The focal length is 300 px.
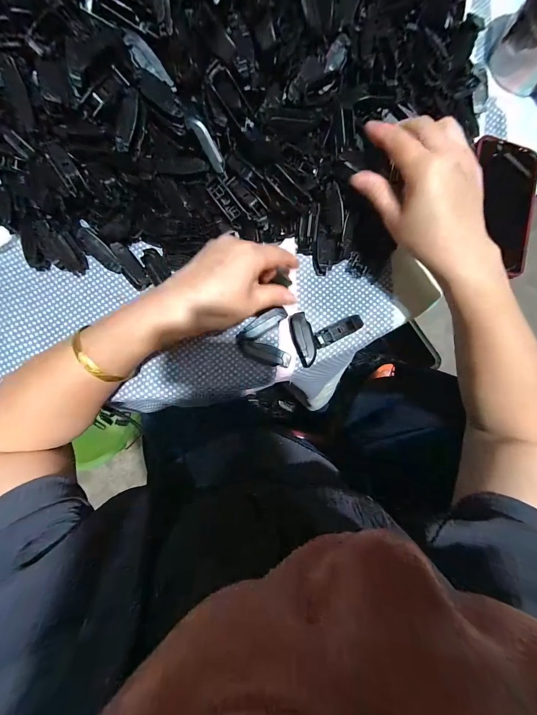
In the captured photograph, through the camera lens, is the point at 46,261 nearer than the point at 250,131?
No

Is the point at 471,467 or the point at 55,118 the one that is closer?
the point at 55,118

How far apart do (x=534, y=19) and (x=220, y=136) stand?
1.206 ft

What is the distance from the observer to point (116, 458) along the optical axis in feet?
3.564

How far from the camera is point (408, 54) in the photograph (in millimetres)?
306

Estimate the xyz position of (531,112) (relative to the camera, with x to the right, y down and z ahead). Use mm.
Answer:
(320, -299, 358)

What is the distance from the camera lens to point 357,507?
0.295 metres

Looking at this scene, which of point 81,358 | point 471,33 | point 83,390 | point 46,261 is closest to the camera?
point 81,358

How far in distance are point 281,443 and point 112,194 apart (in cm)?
38.1

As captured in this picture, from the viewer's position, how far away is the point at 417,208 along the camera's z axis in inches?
8.93

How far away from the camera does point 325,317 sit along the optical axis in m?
0.316

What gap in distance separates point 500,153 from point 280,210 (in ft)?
0.971

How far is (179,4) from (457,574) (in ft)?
1.631

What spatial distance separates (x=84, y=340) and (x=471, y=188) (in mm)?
316

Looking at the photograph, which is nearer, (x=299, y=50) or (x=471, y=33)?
(x=299, y=50)

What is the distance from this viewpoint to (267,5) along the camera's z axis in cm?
23.4

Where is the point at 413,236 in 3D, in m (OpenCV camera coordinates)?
(0.117, -0.098, 0.237)

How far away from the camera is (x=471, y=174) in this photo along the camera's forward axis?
21.8 centimetres

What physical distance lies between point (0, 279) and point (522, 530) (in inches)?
20.14

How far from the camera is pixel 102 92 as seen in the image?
225 mm

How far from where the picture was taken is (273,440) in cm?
46.9

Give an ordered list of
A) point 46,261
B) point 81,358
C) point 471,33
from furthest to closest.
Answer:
1. point 471,33
2. point 46,261
3. point 81,358

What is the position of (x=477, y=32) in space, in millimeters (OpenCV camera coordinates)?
(254, -395, 356)
